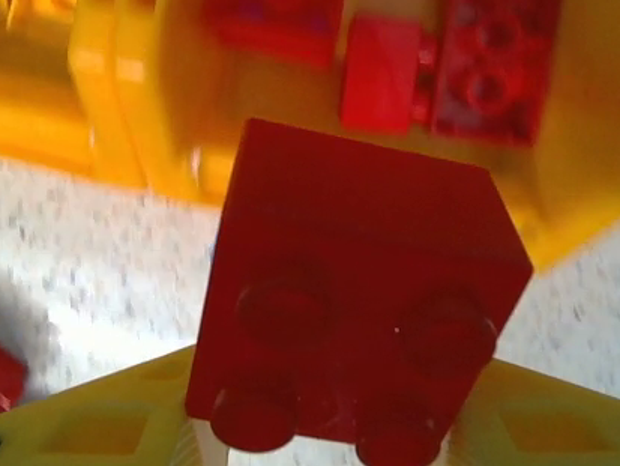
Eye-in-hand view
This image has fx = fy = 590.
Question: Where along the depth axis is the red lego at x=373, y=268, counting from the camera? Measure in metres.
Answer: 0.060 m

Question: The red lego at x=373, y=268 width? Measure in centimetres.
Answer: 3.0 cm

